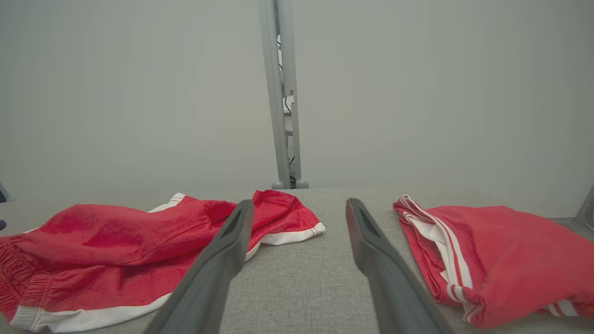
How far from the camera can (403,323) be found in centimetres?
5.6

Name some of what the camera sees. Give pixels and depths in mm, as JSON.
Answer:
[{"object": "shorts", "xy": [115, 250], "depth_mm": 210}, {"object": "metal post", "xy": [283, 92], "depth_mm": 620}]

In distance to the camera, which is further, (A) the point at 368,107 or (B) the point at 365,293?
(A) the point at 368,107

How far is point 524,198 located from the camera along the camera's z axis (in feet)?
2.24

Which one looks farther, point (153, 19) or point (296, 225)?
point (153, 19)

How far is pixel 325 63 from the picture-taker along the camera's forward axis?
0.57 m

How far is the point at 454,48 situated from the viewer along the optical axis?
53.6 centimetres

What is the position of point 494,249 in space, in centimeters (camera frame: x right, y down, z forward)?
(18.0, 7.6, 20.2)

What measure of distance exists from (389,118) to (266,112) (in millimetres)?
331

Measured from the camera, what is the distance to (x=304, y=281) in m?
0.21

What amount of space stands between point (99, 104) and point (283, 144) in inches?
20.56

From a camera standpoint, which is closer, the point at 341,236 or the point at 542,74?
the point at 341,236

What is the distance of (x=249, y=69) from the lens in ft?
1.91

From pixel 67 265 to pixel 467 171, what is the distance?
0.85m

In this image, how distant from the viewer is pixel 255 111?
2.048 ft

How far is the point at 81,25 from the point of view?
0.54m

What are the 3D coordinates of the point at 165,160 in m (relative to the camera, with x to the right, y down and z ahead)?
(-0.389, -0.016, 0.684)

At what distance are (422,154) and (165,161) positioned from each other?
0.75m
